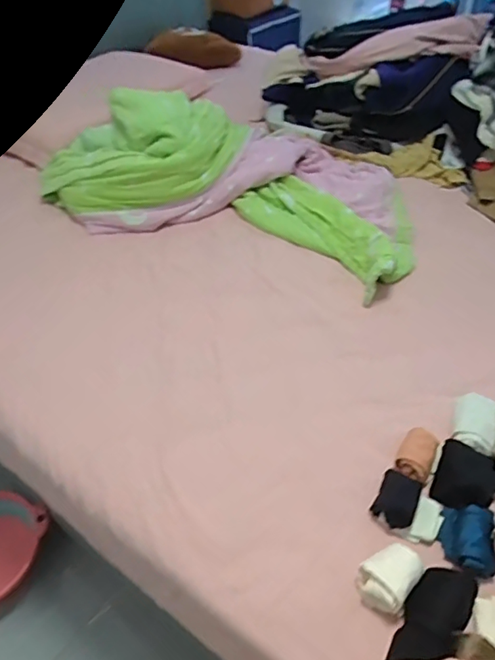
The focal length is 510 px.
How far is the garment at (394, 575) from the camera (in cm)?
64.5
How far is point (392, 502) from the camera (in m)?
0.70
